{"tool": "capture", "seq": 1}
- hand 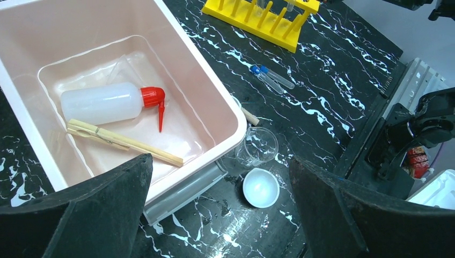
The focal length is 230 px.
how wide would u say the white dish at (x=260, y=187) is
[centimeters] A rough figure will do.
approx. 6 cm
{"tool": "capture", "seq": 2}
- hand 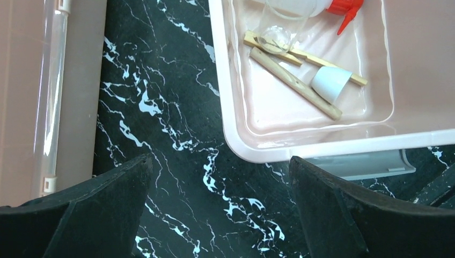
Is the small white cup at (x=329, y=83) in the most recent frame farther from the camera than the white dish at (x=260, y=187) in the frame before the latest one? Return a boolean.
false
